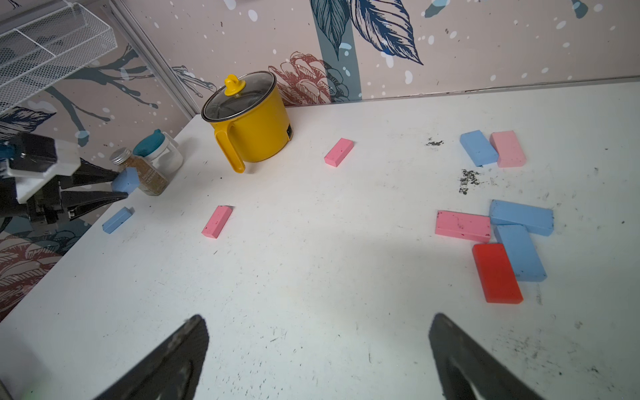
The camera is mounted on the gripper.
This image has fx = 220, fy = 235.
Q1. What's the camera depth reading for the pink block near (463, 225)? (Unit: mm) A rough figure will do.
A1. 292

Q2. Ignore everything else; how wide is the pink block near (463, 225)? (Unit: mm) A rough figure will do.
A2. 32

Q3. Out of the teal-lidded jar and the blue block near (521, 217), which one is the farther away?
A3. teal-lidded jar

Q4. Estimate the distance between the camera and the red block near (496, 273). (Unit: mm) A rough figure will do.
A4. 252

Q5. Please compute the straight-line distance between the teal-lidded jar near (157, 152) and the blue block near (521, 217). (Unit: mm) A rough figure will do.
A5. 719

